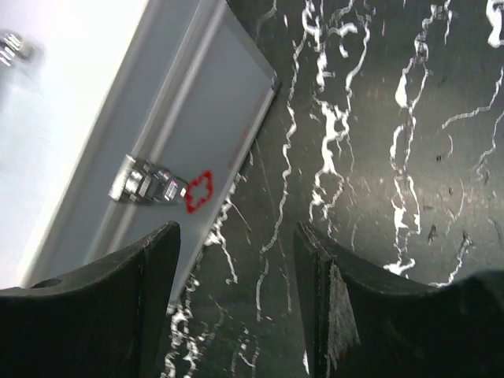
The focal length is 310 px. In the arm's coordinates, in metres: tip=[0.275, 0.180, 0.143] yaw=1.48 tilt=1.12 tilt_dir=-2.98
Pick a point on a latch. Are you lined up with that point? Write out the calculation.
Latch: pixel (142, 183)
Going straight down, the gripper lands at: (306, 235)
Offset right in the picture ≈ -0.069 m
Offset up in the picture ≈ 0.028 m
Picture right, in the arm's axes = (cos(yaw), sin(yaw)) = (cos(1.48), sin(1.48)) = (0.091, 0.996)
Picture up, in the arm's axes = (-sin(yaw), cos(yaw)) = (-0.996, 0.091)
Move = offset right × picture right + offset up × picture up = -0.069 × (0.091, 0.996) + 0.028 × (-0.996, 0.091) = (-0.034, -0.066) m
Goal = tip + move = (0.275, 0.180) + (-0.034, -0.066) = (0.241, 0.114) m
Length of the move = √((-0.034)² + (-0.066)²) = 0.074 m
Lined up (within 0.02 m)? 0.074 ≥ 0.02, so no
